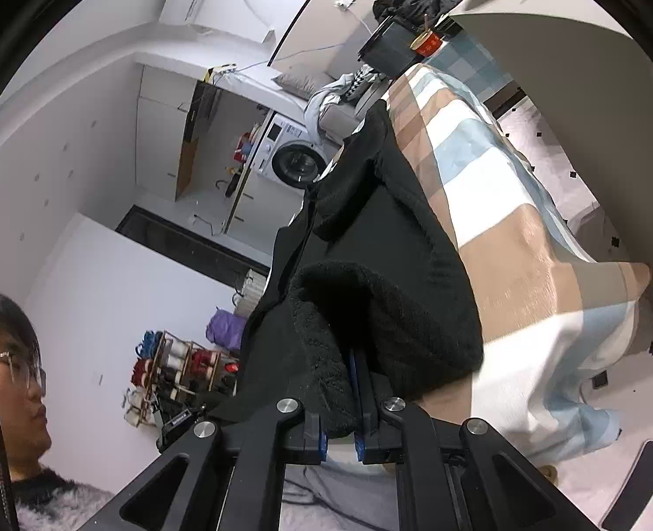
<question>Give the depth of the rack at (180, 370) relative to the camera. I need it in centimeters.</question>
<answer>155.5 cm</answer>
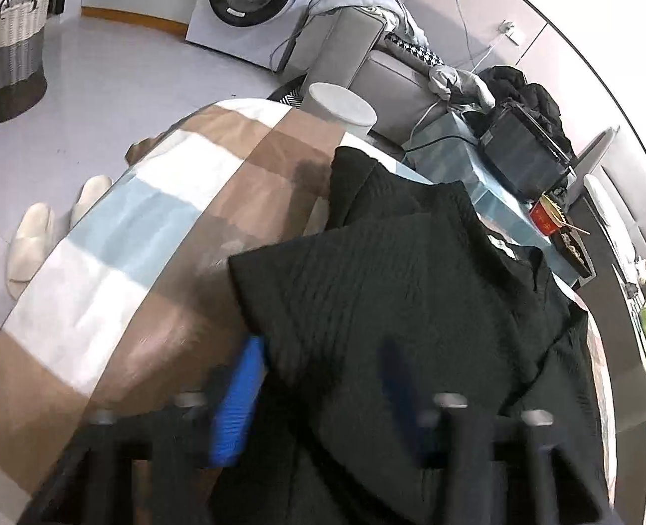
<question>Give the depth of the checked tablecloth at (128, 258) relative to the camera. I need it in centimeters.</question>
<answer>16.2 cm</answer>
